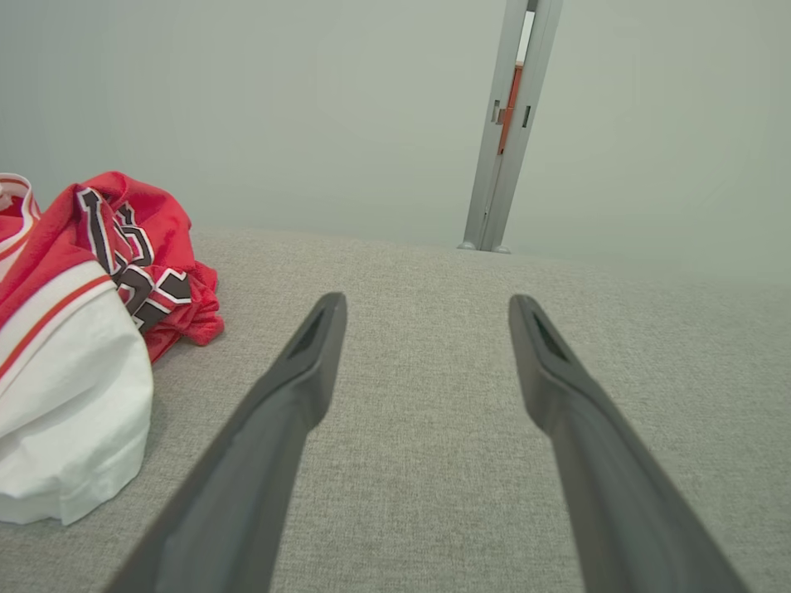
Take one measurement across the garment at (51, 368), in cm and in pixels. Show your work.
Real size ≈ 15.1 cm
Endpoints: (51, 205), (51, 517)
Size in pixels = 517 − 205 = 312 px
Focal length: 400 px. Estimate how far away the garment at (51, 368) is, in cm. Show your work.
Depth = focal length × real size ÷ size in pixels = 400 × 15.1 ÷ 312 = 19.4 cm
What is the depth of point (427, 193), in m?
0.747
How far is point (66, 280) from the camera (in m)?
0.192
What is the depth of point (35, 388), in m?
0.178
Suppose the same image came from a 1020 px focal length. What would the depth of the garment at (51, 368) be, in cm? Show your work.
Depth = focal length × real size ÷ size in pixels = 1020 × 15.1 ÷ 312 = 49.4 cm
